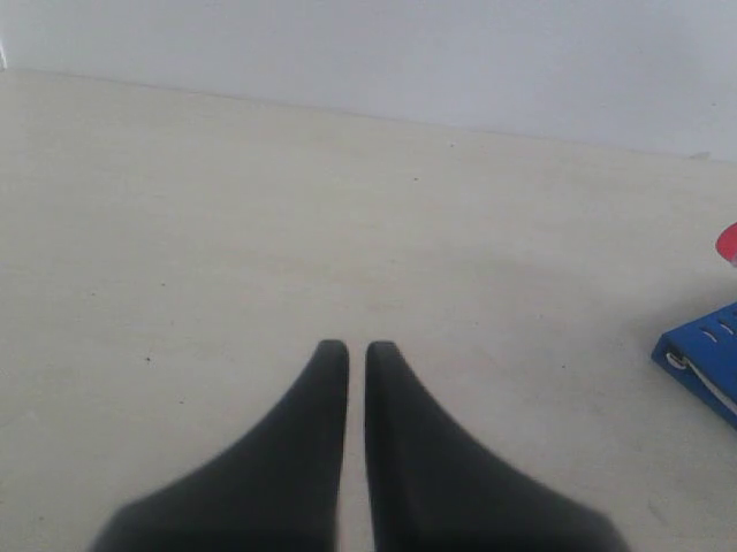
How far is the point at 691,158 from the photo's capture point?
2.189 feet

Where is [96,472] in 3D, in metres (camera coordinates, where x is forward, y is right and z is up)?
(0.282, -0.133, -0.109)

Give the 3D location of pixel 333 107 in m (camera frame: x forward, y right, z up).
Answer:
(0.668, -0.039, 0.169)

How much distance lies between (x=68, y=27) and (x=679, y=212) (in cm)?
67.8

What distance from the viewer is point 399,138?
2.083ft

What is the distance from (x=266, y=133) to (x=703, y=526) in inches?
19.82

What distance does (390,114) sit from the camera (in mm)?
667

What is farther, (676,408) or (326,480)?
(676,408)

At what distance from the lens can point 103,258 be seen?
0.417m

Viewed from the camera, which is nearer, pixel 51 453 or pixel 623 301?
pixel 51 453

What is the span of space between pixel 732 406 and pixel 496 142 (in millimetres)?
384

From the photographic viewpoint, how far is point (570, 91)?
63.3cm

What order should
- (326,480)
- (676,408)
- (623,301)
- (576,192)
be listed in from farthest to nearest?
(576,192) → (623,301) → (676,408) → (326,480)

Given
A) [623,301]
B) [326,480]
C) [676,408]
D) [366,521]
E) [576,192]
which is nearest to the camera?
[326,480]

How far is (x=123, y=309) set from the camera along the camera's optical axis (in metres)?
0.375

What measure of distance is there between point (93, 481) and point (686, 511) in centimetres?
29.9

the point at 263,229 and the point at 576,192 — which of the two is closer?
the point at 263,229

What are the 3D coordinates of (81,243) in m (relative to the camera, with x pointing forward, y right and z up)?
(0.428, -0.214, 0.005)

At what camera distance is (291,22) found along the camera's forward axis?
0.613 m

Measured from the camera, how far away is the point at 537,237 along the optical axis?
0.495 m

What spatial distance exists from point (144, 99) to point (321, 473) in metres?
0.666

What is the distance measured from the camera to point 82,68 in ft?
2.194

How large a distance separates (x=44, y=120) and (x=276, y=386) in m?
0.432
